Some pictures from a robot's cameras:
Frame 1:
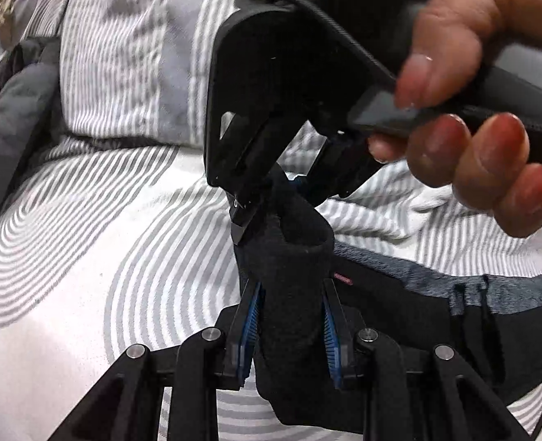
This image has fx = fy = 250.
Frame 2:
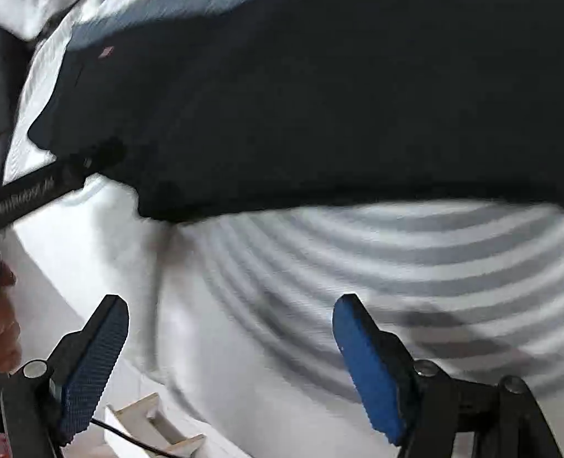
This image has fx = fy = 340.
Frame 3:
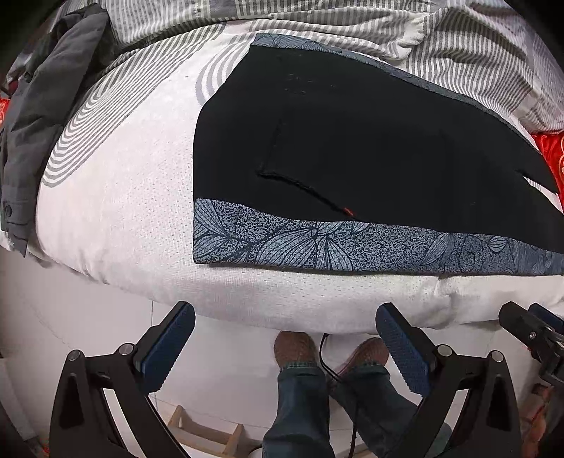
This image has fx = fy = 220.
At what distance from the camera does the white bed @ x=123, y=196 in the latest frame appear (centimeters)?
18.1
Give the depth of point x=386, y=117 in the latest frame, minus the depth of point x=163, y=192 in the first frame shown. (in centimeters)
-12.3
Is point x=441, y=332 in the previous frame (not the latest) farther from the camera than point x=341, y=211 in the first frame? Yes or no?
no
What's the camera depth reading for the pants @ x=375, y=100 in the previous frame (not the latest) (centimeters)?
15.7
